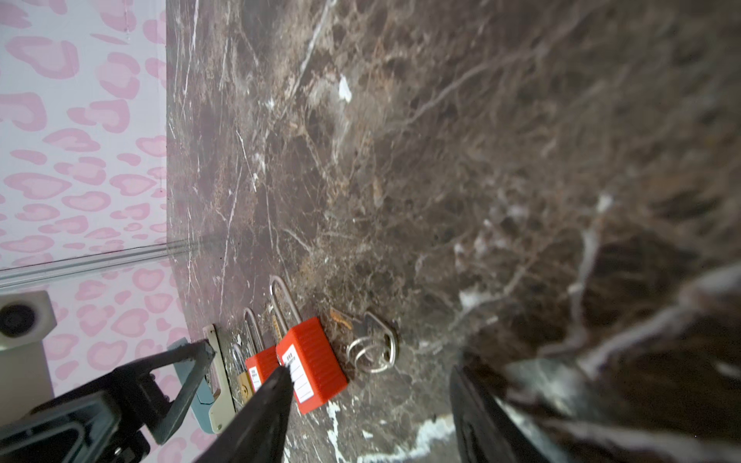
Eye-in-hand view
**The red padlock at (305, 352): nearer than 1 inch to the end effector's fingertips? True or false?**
False.

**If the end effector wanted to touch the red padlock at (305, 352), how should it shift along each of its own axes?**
3.7 cm to the left / 4.5 cm down / 4.9 cm forward.

